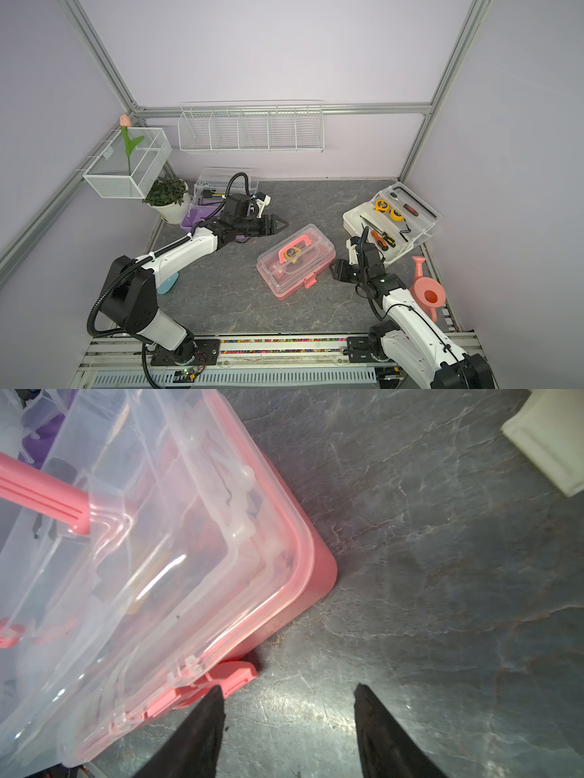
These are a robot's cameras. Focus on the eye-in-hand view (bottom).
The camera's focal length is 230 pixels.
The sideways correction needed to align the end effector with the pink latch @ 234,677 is 4.1 cm left.
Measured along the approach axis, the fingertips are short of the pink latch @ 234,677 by 5.6 cm.
